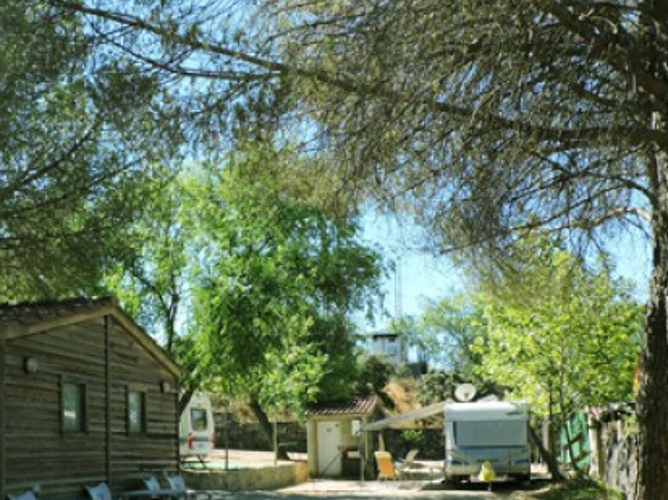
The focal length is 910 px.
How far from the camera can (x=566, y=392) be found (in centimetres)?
2082

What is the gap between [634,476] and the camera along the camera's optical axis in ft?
31.7

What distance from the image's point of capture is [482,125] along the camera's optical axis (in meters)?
6.39

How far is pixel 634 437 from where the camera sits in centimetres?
969

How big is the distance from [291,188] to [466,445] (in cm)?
1605

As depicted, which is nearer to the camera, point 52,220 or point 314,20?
point 314,20

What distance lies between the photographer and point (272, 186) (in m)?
8.22

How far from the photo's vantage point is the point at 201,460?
24989 millimetres

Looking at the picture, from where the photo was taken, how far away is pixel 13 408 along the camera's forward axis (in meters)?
8.64

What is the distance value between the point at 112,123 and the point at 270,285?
47.1 feet

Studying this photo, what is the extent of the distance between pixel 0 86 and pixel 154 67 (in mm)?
1902

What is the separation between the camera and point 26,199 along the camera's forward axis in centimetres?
1066

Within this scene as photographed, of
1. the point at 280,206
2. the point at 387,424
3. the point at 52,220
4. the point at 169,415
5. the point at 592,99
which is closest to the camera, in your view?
the point at 592,99

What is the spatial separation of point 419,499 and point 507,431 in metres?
3.80

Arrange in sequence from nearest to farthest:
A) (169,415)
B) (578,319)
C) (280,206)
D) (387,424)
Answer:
(280,206)
(169,415)
(578,319)
(387,424)

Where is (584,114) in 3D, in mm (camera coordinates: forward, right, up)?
(6561, 1729, 933)

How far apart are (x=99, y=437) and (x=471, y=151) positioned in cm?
624

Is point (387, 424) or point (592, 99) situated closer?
point (592, 99)

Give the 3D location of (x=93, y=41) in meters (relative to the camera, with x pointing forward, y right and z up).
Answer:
(7.00, -1.85, 1.59)

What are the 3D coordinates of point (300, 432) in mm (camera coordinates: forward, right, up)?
(37115, -1395, -7512)

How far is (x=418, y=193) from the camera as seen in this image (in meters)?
7.61

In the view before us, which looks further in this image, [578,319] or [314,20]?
[578,319]

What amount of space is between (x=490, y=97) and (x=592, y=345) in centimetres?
1525
